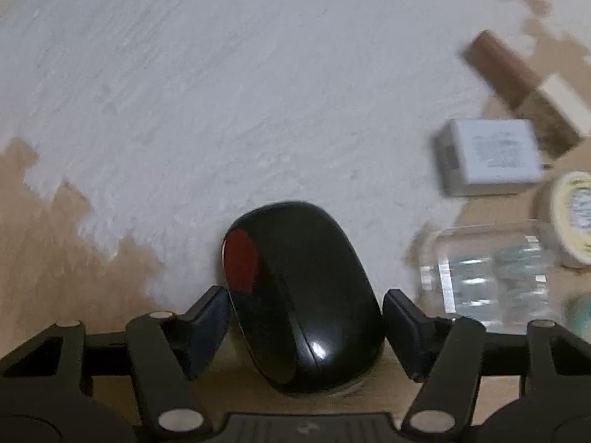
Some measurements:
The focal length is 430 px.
The span of the black mouse from edge to edge is 48 millimetres.
Seen from the camera, the black mouse lies at a depth of 132 millimetres.
